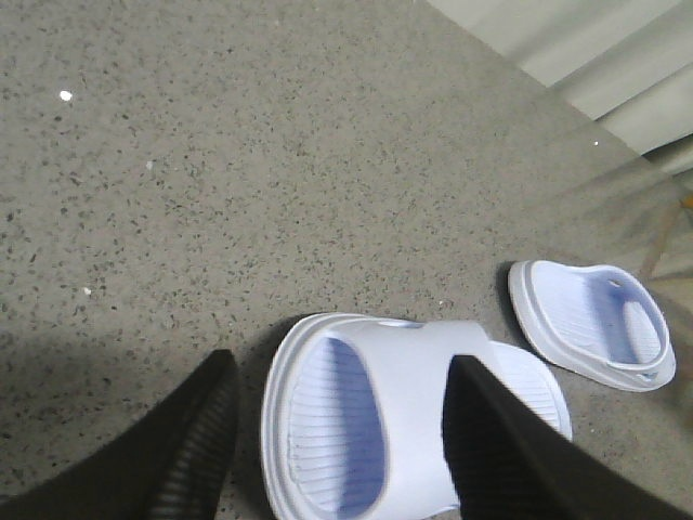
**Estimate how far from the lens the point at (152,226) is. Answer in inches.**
Approximately 9.3 in

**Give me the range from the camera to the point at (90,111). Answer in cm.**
Approximately 23.8 cm

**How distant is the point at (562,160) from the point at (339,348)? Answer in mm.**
Approximately 467 mm

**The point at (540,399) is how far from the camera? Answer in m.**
Approximately 0.342 m

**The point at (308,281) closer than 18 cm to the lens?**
No

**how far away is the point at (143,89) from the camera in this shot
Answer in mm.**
Approximately 261 mm

